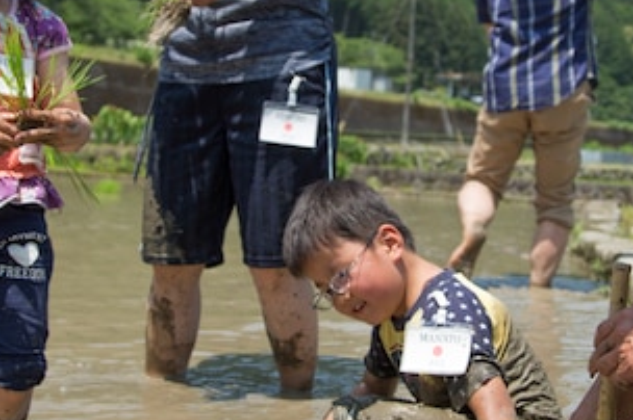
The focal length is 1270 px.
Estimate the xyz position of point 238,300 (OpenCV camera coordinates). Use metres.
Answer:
(-0.38, 0.44, 6.33)

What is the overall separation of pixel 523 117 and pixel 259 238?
115 inches

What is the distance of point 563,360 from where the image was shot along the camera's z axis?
4.74 metres

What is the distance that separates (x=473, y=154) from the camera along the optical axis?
22.4 ft

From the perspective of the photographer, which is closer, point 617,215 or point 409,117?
point 617,215

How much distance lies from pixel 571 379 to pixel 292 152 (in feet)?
4.16

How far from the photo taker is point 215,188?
4.28m

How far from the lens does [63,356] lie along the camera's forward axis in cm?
470

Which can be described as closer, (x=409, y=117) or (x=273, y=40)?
(x=273, y=40)

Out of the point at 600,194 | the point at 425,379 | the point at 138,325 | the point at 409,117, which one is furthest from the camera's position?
the point at 409,117

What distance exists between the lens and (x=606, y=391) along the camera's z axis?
7.20 ft

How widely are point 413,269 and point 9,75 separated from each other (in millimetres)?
1192

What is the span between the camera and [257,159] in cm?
411

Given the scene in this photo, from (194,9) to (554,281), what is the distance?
4122 mm

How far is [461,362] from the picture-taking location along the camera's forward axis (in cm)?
282

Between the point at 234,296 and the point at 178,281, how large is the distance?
2.21 meters

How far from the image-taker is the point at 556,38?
6.51 metres

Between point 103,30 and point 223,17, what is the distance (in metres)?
59.0

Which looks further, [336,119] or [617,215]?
[617,215]

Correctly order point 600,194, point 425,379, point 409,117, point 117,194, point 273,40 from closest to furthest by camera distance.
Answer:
point 425,379
point 273,40
point 117,194
point 600,194
point 409,117

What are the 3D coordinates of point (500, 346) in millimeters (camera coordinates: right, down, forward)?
(443, 329, 3031)

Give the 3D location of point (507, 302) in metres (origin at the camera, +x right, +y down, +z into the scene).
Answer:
(0.94, 0.46, 6.22)

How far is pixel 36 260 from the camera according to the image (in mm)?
3366
